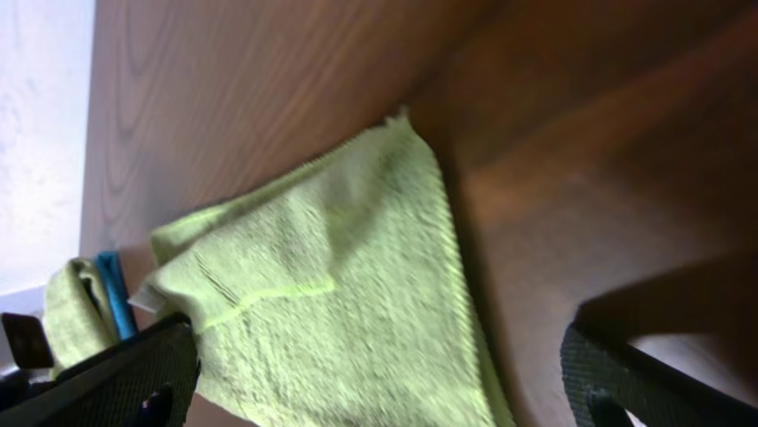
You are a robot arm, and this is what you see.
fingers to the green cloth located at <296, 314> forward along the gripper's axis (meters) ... 0.068
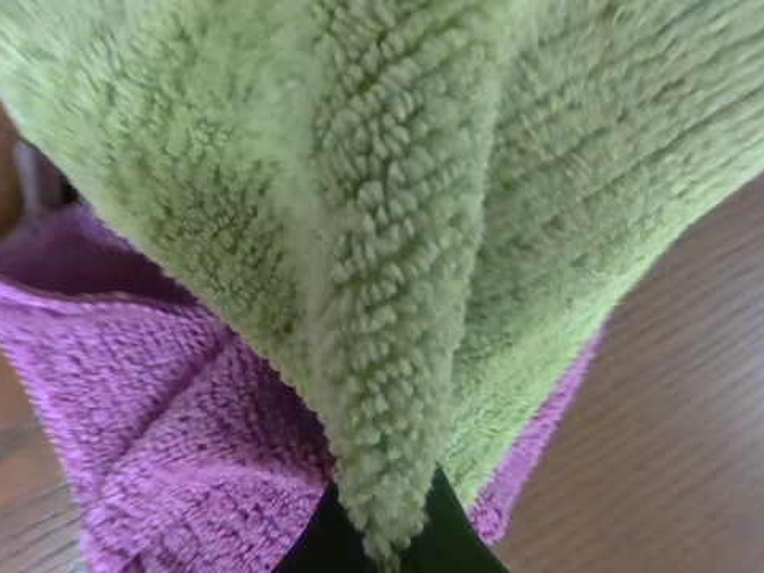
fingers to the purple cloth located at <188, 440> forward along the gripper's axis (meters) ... 0.022
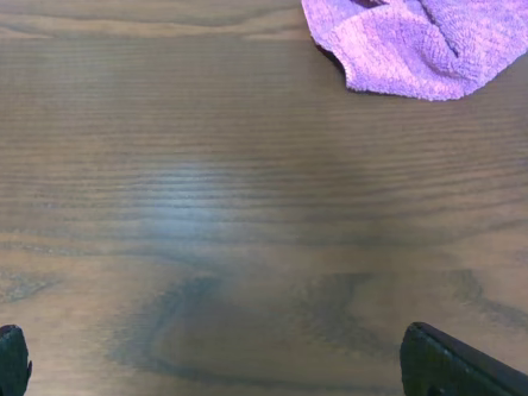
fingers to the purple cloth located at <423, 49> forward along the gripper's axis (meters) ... 0.202
